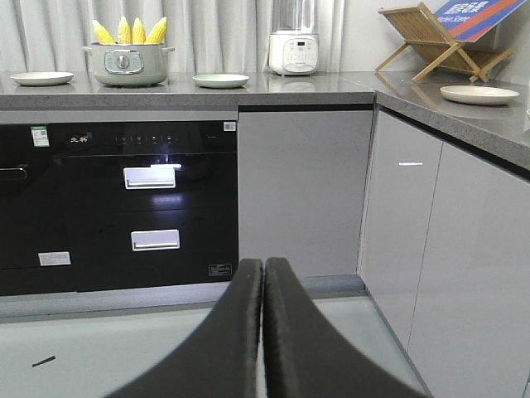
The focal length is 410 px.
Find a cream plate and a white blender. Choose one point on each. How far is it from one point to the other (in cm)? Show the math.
Cream plate: pixel (466, 94), depth ≈ 109.3 cm
White blender: pixel (293, 45), depth ≈ 170.2 cm
Difference in the image plane ≈ 53.6 cm
Depth difference = 170.2 - 109.3 = 60.9 cm
Distance = √(difference in the image plane² + depth difference²) = √(53.6² + 60.9²) = 81.1 cm
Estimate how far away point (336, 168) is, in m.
1.468
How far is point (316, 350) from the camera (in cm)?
7.3
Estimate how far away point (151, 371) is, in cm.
6.4
